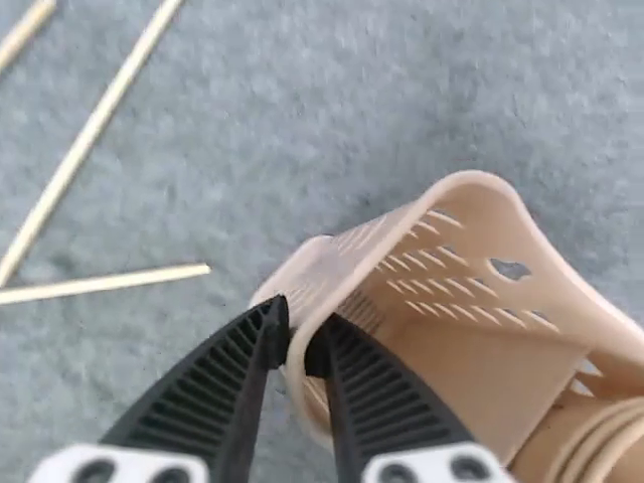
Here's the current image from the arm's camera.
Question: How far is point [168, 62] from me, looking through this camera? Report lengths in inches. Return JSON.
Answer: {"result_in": 9.9}

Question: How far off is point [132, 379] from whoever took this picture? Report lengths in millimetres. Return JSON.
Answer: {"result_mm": 240}

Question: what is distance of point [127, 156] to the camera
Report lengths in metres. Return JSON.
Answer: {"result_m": 0.245}

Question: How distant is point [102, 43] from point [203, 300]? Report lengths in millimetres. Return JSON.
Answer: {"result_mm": 149}

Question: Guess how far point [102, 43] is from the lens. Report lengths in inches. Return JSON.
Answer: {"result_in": 9.7}

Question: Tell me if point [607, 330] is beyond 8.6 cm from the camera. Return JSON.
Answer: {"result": true}

